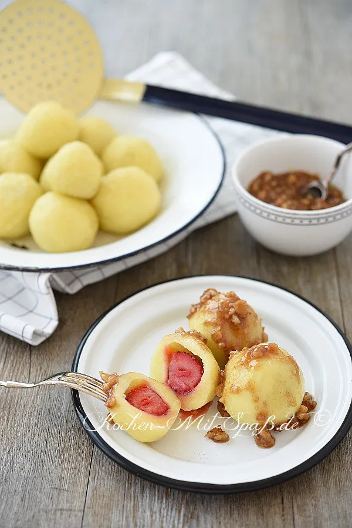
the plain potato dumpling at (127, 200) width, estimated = 5.3 centimetres
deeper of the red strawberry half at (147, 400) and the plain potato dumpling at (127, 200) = the plain potato dumpling
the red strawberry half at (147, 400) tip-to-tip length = 2.7 centimetres
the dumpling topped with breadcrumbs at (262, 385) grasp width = 5.4 centimetres
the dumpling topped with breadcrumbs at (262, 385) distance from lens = 51.9 centimetres
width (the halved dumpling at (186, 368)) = 5.2 centimetres
